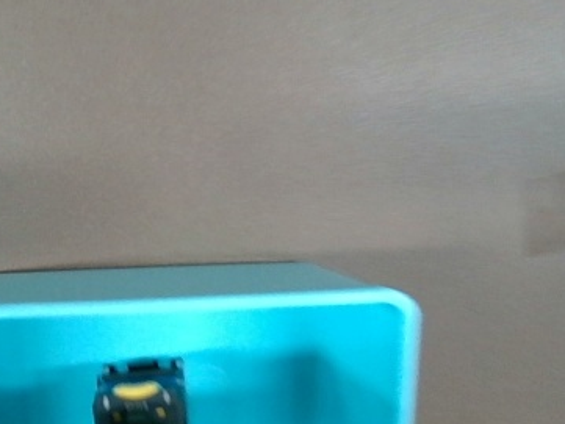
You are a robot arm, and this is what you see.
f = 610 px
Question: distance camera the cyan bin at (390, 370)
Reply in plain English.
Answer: About 16.3 centimeters.

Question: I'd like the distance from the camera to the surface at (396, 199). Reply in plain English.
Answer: Roughly 22.5 centimeters.

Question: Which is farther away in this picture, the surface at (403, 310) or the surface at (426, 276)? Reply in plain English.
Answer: The surface at (426, 276) is the more distant one.

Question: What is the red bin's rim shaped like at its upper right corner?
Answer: The bin is cyan, not red; its corner is rounded.

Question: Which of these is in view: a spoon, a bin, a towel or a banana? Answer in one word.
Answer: Bin

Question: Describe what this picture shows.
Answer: Part of a bright cyan bin with a small dark object with yellow markings in it, set against a plain brownish-grey surface.

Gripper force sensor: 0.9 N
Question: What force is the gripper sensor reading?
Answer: 0.9 N

